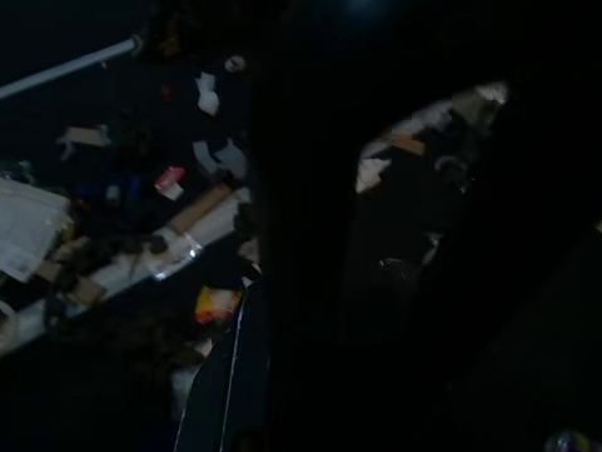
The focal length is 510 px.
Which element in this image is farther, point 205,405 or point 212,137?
point 212,137

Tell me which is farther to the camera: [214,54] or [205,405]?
[214,54]

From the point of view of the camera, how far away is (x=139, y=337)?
66.9cm

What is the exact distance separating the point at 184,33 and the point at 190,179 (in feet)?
1.109

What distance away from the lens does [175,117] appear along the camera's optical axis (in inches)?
34.90

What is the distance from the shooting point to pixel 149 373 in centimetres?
66.1

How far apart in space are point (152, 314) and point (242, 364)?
649 mm

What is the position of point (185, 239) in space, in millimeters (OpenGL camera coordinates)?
(-171, -20, -754)

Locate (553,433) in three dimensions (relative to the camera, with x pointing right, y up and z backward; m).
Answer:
(0.299, -0.245, -0.620)

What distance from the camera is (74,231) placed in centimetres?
75.1

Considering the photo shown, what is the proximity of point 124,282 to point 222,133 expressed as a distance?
0.302 meters

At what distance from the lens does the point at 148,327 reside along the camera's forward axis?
68.0 cm

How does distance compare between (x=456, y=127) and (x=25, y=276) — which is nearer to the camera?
(x=25, y=276)

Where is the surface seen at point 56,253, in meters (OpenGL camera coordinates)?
(-0.355, -0.040, -0.734)

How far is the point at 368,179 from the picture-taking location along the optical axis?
0.808m

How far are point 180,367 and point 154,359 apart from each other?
3.6 centimetres

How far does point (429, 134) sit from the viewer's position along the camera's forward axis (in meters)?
0.860

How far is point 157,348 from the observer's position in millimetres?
660

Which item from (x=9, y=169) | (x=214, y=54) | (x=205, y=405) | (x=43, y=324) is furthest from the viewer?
(x=214, y=54)

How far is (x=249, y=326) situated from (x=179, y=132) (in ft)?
2.717

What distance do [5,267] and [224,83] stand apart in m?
0.480

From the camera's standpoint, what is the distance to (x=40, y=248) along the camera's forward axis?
0.731 meters

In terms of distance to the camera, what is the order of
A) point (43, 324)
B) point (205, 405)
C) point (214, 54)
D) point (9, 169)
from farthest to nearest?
1. point (214, 54)
2. point (9, 169)
3. point (43, 324)
4. point (205, 405)
